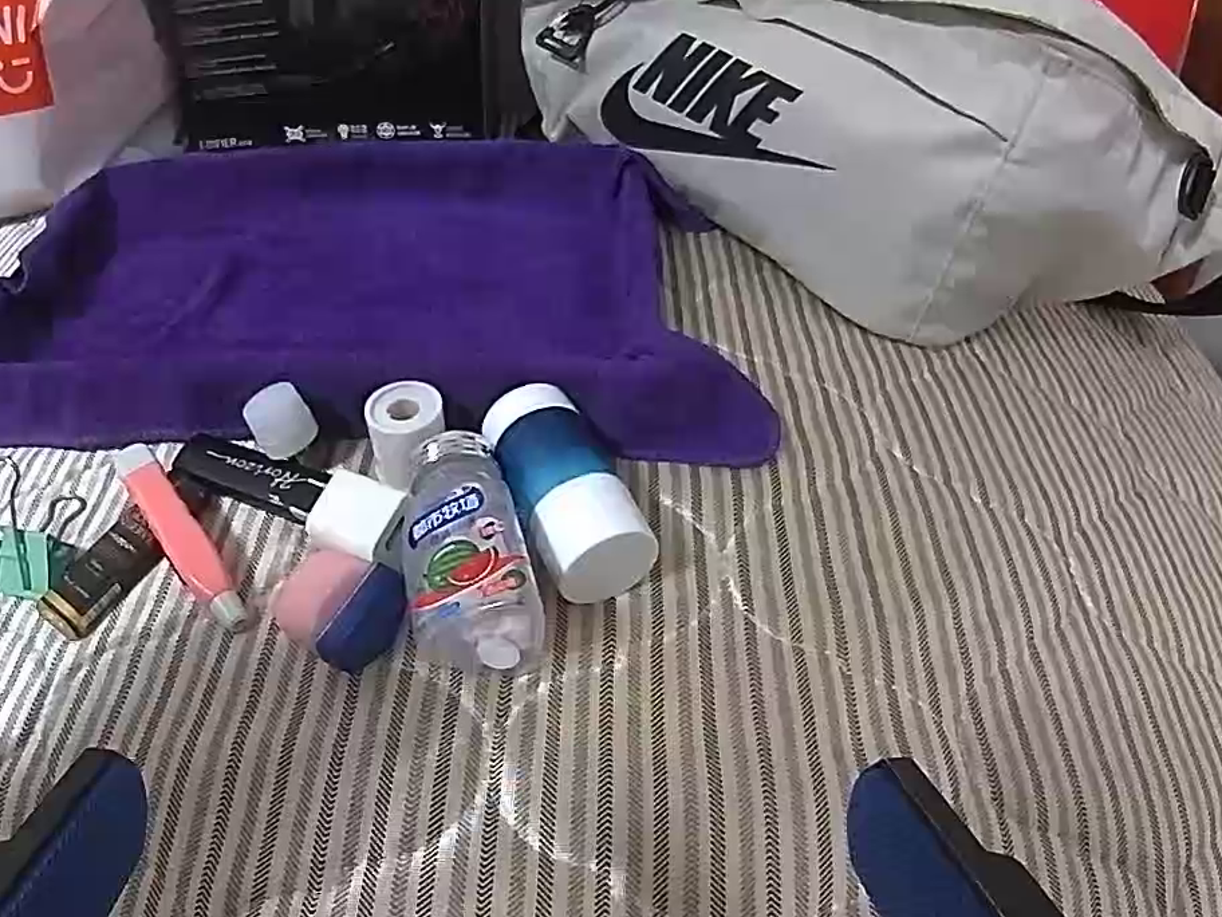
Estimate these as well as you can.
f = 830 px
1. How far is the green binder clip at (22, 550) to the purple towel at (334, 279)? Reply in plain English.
Around 0.205 metres, point to point.
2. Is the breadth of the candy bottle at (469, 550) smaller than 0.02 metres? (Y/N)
N
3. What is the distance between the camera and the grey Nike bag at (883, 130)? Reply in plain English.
Its depth is about 0.301 metres.
